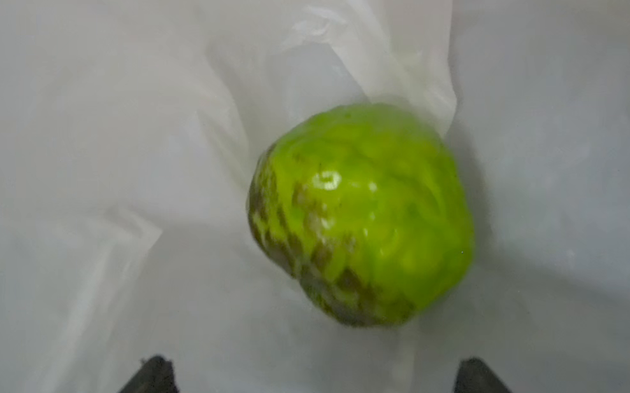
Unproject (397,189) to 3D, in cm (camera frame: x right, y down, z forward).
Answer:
(2.8, -0.3, 14.4)

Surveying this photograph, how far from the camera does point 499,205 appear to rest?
0.171m

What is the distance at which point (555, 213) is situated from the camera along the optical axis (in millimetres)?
160

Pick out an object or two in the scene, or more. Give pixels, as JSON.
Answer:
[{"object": "bright green fruit", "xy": [359, 213]}]

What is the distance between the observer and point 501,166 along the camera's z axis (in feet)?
0.571

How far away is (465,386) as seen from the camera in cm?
8.9

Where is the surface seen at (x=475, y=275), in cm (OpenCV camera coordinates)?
(6.2, 2.8, 17.1)

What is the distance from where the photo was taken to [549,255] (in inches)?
6.24

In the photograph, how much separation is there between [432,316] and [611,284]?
0.062 meters

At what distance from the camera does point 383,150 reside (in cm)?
14.9

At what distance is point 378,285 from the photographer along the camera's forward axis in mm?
146

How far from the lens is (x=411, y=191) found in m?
0.145
